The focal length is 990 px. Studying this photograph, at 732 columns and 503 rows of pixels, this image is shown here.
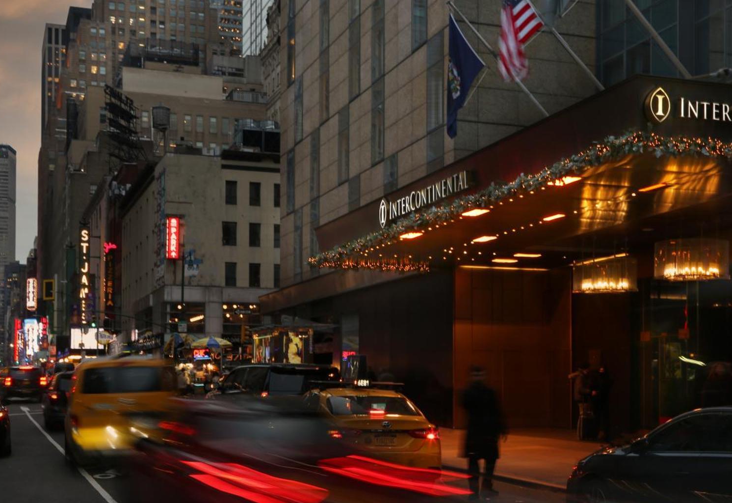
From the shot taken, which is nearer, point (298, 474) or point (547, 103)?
point (298, 474)

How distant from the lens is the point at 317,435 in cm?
837

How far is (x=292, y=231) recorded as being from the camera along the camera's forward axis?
42589 mm

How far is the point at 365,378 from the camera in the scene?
3010 centimetres

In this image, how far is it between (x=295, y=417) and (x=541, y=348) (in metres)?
19.6

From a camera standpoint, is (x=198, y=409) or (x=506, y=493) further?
(x=506, y=493)

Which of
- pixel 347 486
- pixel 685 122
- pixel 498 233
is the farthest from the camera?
pixel 498 233

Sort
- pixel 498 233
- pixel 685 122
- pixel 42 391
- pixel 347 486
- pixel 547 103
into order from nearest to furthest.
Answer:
pixel 347 486, pixel 685 122, pixel 498 233, pixel 547 103, pixel 42 391

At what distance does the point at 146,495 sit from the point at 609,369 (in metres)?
16.3

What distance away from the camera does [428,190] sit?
2088 centimetres

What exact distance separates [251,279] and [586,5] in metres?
56.2

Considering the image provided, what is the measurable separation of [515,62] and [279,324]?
26013 millimetres

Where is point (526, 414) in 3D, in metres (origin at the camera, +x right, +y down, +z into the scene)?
(4.41, 4.48, 27.05)

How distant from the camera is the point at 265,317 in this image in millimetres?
53068

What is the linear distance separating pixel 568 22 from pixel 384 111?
7.71 meters

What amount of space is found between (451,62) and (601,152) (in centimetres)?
817

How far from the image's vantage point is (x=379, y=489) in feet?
26.4

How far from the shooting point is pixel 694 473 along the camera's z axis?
9858mm

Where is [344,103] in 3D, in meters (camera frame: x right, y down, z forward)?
(-0.79, -5.34, 36.04)

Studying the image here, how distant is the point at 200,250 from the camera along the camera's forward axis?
78.1 m

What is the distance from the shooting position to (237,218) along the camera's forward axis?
261 feet

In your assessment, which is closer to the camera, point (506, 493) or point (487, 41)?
point (506, 493)

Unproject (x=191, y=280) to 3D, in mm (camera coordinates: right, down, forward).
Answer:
(-13604, 2284, 78144)
